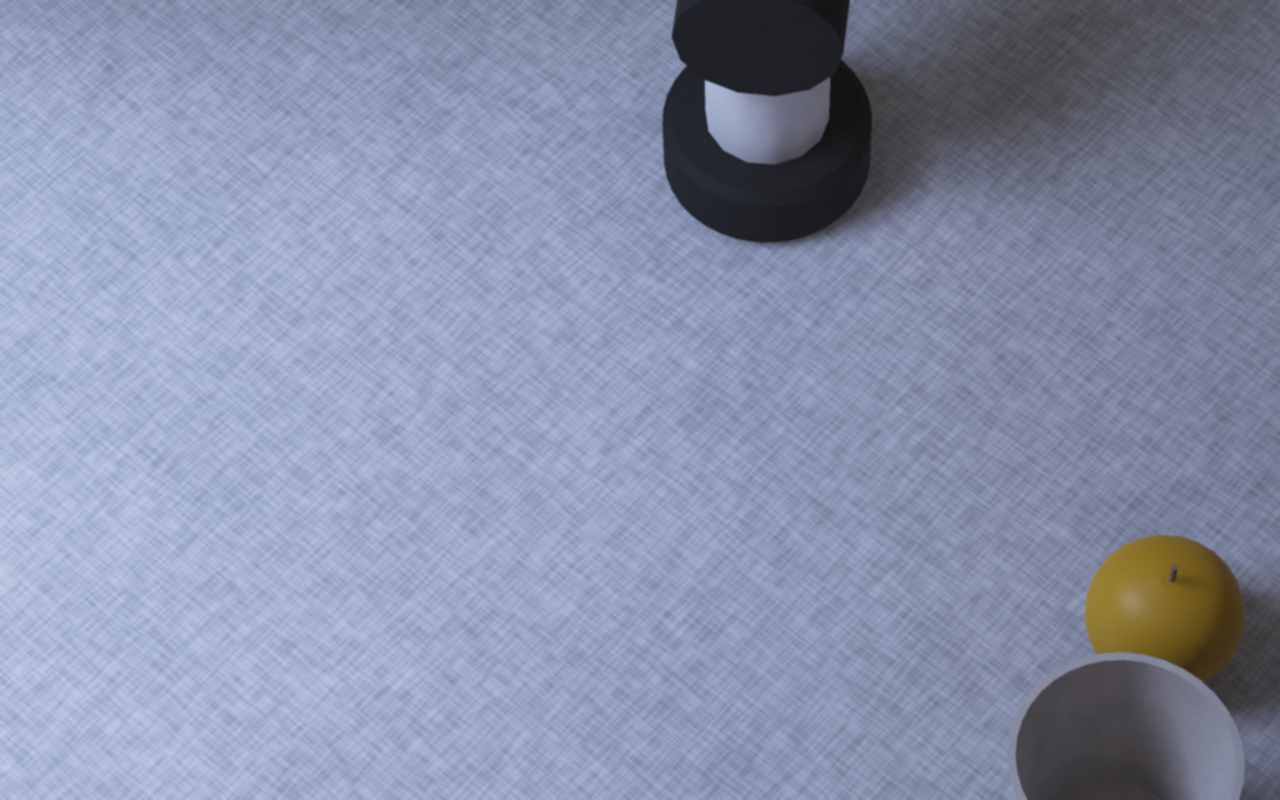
the surface at <887, 19> camera range ... 4.9 feet
range to the surface at <275, 650> ... 4.4 feet
the surface at <907, 776> depth estimate ... 4.3 feet
camera range to the surface at <750, 215> ... 4.6 feet
the surface at <907, 776> / the surface at <275, 650> distance ... 0.8 feet
spatial distance the surface at <750, 215> to the surface at <610, 763> ... 0.8 feet
